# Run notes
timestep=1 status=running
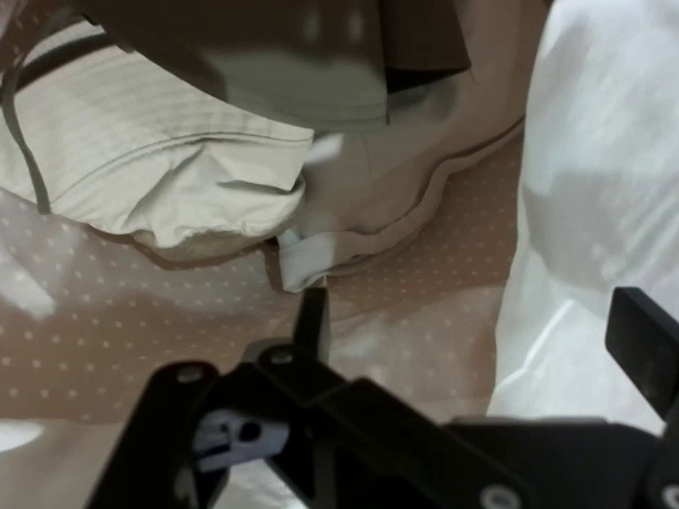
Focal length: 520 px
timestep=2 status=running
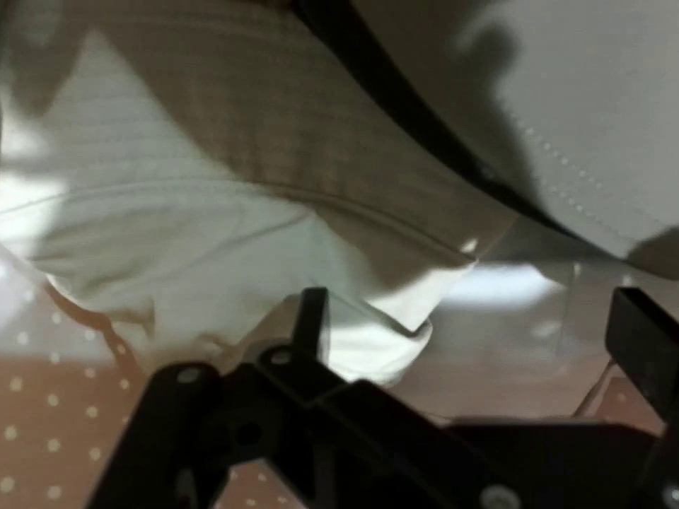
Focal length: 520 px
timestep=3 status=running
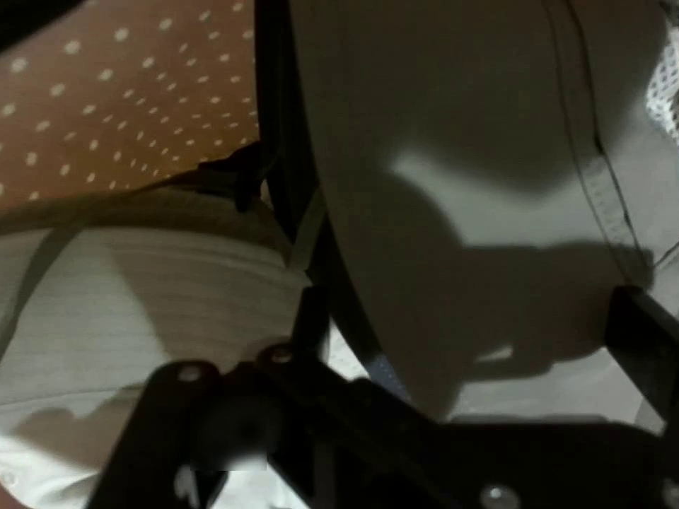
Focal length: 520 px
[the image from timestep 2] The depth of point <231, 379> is 11.6 centimeters.
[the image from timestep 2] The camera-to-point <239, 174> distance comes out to 17.9 centimeters.
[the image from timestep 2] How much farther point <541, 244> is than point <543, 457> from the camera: 10.0 centimeters.
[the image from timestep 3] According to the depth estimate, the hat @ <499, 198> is 15.2 centimeters from the camera.
